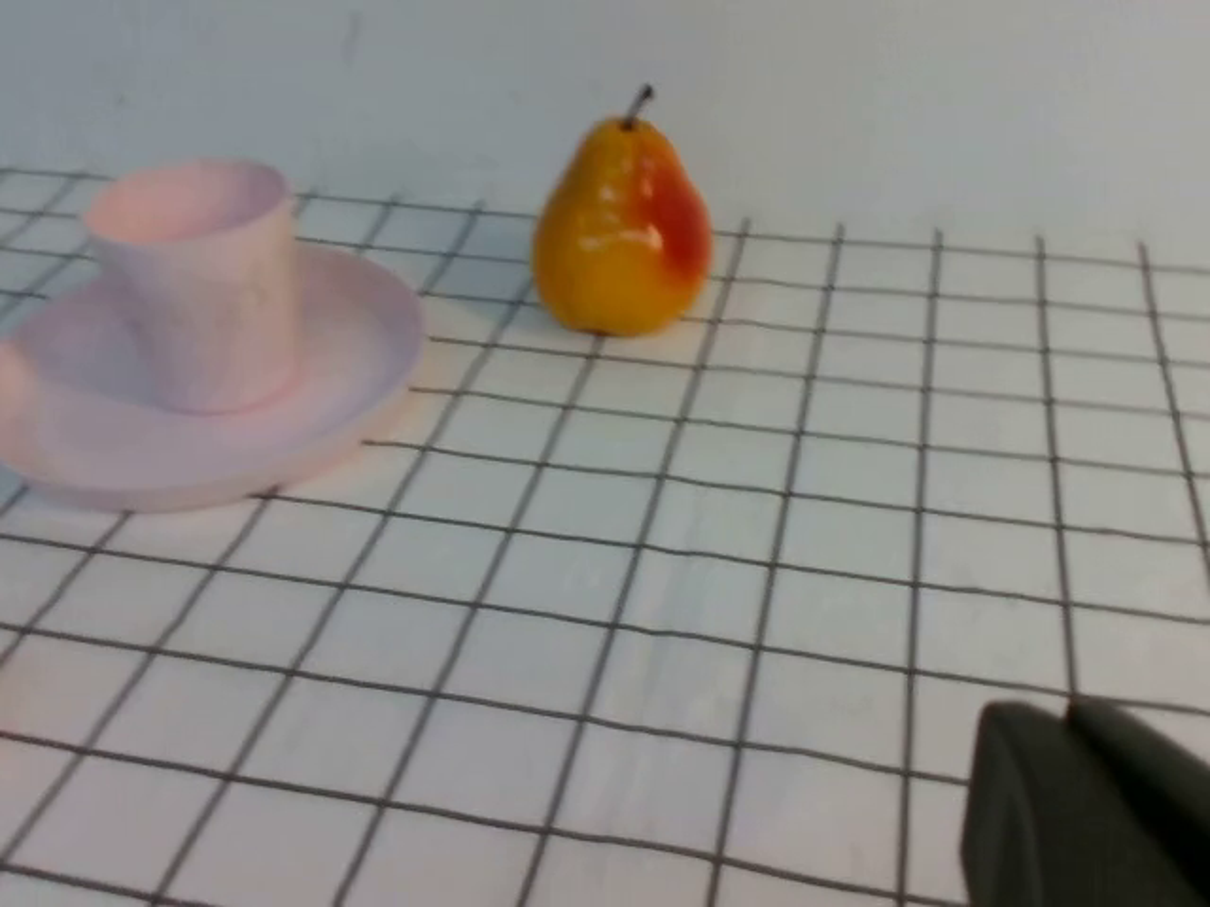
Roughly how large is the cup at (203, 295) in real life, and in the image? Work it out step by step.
Physical size ~ 10.0 cm
Opposite edges: (178, 165), (226, 410)
Apparent size = sqrt((226 - 178)**2 + (410 - 165)**2) = 250 px
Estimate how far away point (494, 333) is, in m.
0.514
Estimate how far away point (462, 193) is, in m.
0.615
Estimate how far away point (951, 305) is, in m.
0.524
